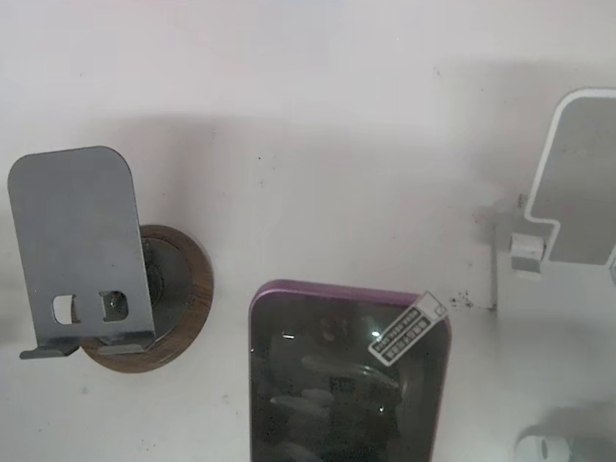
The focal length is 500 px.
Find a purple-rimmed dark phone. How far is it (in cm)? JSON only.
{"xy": [341, 413], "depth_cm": 18.5}
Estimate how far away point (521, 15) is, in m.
0.378
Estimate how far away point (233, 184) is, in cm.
35.2
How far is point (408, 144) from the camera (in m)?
0.347
